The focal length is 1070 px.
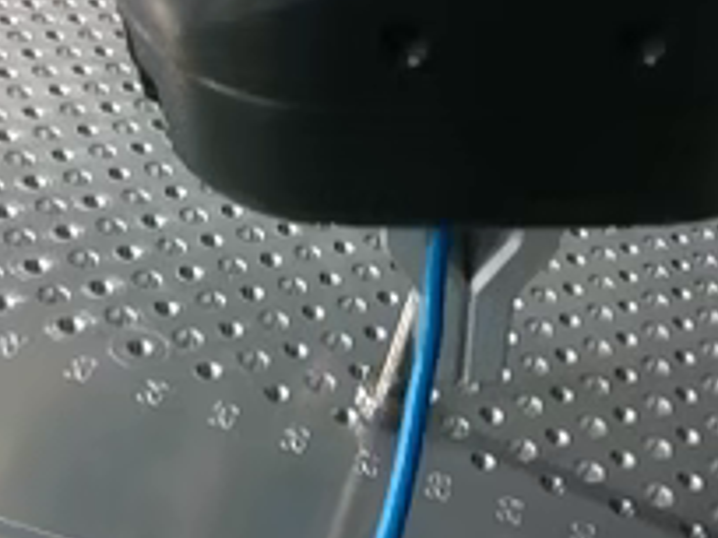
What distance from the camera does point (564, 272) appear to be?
1.247 ft

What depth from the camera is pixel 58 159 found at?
362 millimetres

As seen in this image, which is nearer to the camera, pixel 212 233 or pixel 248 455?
pixel 248 455

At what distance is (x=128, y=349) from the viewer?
296 millimetres

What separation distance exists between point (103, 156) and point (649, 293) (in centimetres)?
19.9

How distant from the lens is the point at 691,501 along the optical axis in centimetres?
29.7

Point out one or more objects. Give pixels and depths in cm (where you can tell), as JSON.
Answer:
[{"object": "blue cable", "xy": [399, 501]}, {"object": "thin plain post", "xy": [392, 370], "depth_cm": 29.1}]

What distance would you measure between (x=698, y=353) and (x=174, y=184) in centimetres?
18.7

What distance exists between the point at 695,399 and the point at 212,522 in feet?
0.548

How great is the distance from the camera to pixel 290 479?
0.270m

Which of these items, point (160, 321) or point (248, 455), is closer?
point (248, 455)

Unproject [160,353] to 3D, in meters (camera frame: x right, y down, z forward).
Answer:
(-0.055, 0.023, 0.297)

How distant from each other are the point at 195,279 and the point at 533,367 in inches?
4.28

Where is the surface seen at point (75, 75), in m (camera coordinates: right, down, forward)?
(-0.107, -0.073, 0.411)

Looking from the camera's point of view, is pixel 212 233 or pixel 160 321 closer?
pixel 160 321

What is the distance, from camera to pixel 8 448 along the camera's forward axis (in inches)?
10.11

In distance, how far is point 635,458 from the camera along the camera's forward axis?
1.005ft

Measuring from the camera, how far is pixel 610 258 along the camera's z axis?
1.305 feet
